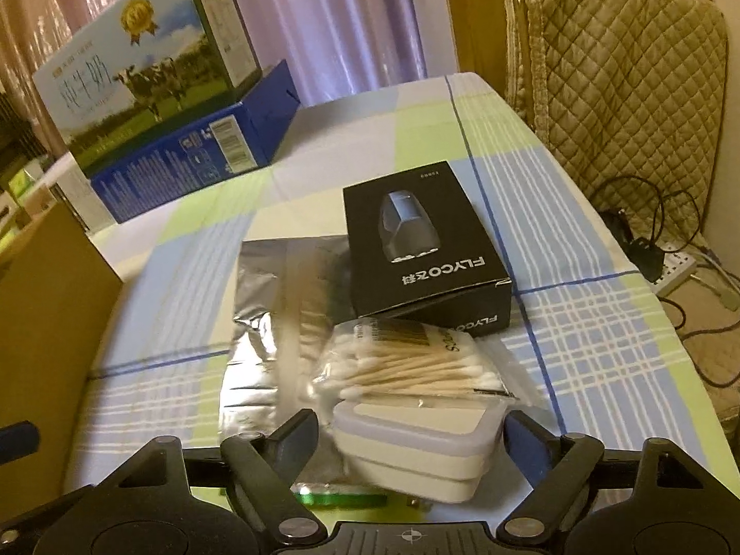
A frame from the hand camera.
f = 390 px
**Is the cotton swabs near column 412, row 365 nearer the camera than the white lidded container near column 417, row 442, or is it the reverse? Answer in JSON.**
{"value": "white lidded container"}

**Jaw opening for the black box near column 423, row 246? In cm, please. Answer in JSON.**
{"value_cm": 8.1}

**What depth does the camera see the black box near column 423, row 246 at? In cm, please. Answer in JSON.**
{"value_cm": 21.4}

